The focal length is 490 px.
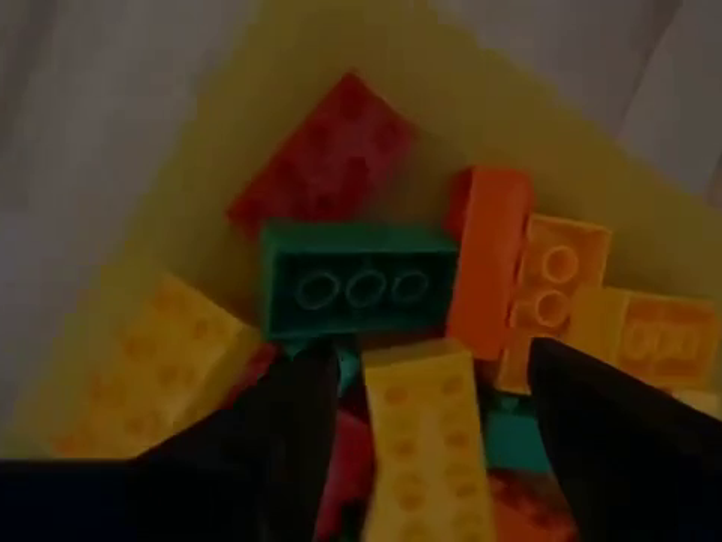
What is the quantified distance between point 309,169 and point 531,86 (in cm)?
9.6

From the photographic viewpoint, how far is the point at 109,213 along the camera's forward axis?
0.186m

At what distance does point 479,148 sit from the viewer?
0.188 meters

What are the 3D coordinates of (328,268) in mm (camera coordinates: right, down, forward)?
(-10, -1, 150)

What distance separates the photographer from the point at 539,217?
0.542 ft

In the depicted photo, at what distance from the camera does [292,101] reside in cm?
18.4

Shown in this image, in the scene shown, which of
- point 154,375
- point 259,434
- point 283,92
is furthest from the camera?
point 283,92

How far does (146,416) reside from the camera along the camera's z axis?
5.77 inches

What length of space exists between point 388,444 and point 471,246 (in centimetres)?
6.7

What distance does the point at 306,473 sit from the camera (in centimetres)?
8.1

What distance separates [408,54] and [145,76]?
3.81 inches

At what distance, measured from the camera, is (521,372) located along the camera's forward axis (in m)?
0.167

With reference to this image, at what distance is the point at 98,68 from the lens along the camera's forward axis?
18.1 centimetres

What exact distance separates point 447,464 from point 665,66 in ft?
0.578

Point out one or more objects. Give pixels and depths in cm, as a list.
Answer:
- yellow brick [427, 429]: 14.5 cm

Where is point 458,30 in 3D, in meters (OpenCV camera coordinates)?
(0.037, -0.092, 0.184)

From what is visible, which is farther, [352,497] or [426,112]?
[426,112]

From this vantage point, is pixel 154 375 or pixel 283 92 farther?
pixel 283 92
